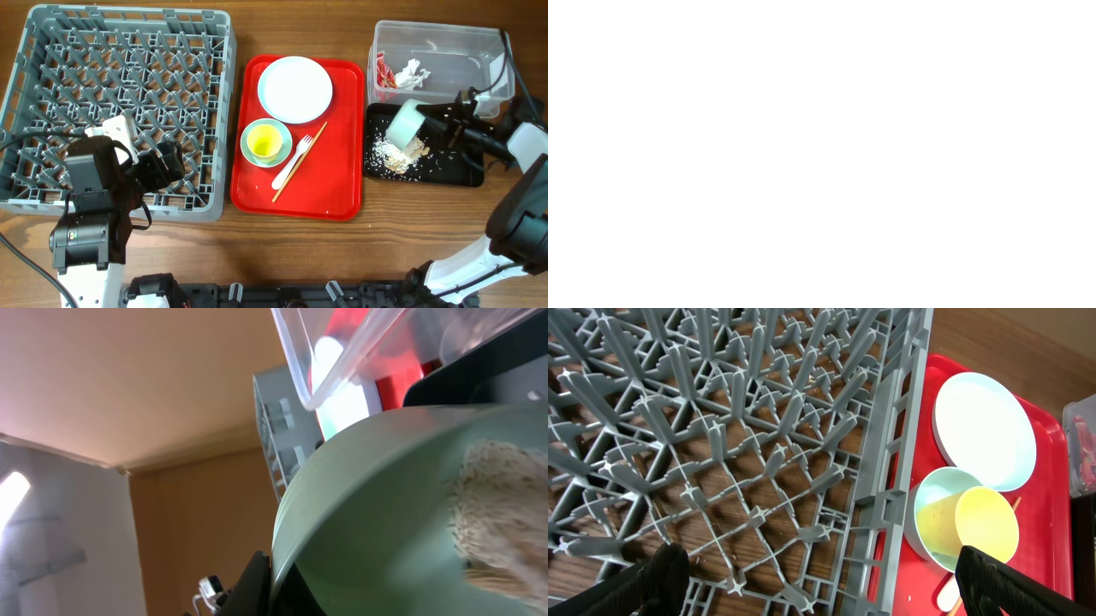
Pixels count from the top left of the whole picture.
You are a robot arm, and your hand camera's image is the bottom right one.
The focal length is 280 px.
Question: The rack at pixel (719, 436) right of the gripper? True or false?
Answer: false

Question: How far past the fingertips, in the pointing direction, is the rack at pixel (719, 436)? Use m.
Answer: 0.131 metres

